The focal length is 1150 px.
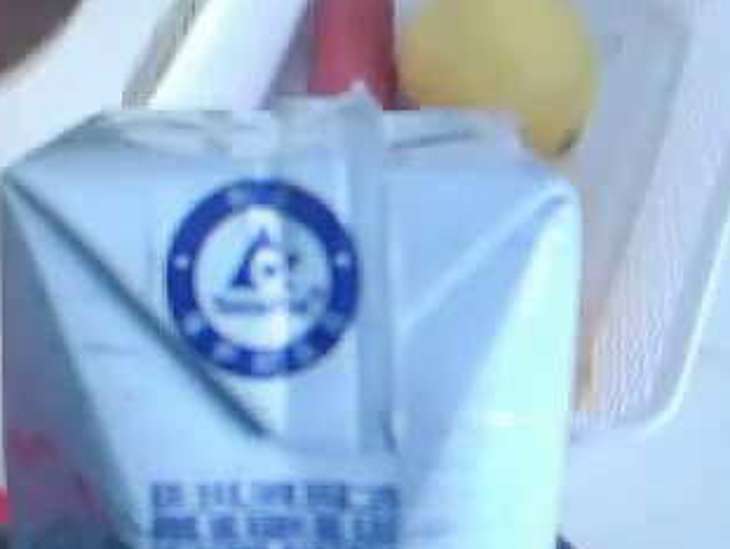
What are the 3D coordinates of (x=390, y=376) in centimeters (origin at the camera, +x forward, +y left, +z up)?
(8.6, -0.2, -0.8)

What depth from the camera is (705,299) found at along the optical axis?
288 mm

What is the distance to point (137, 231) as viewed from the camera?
8.4 cm

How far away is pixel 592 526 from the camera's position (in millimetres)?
354

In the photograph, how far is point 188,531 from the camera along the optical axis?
0.087m

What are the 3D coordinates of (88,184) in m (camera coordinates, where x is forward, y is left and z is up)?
(0.085, 0.021, 0.007)

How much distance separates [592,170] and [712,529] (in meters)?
0.124

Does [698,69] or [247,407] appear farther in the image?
[698,69]

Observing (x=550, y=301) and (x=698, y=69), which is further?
(x=698, y=69)

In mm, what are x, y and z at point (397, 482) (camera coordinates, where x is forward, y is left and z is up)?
(88, -2, -16)

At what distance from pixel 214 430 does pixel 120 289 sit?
1.3cm

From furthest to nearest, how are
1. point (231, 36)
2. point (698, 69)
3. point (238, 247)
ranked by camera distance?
point (698, 69)
point (231, 36)
point (238, 247)

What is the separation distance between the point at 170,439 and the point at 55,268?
16mm

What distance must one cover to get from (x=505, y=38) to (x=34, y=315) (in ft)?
0.962

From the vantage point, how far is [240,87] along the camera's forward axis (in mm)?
359

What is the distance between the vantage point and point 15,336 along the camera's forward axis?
8.9cm

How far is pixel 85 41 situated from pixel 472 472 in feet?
0.582

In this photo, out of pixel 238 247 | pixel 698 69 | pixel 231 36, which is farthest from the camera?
pixel 698 69

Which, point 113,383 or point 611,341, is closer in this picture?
point 113,383

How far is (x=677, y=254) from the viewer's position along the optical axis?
31.6 cm

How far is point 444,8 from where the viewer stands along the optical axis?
371 millimetres

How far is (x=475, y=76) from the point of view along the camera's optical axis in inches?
14.23

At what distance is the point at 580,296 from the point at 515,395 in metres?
0.300
